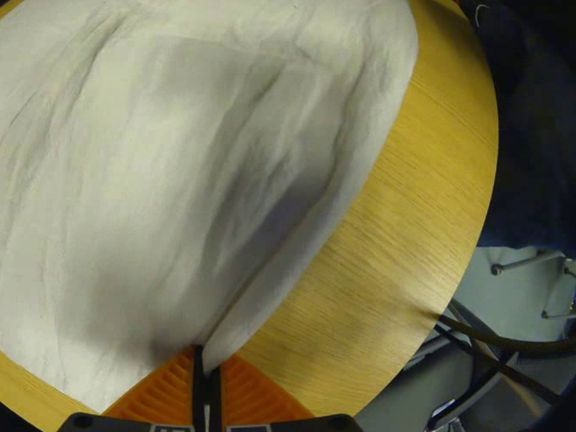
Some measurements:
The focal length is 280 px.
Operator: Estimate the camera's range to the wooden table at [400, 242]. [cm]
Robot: Around 14.9 cm
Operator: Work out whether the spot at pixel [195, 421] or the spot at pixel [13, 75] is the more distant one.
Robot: The spot at pixel [13, 75]
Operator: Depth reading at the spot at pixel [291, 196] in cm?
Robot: Around 13.9 cm
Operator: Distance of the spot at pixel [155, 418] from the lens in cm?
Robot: Around 6.2 cm
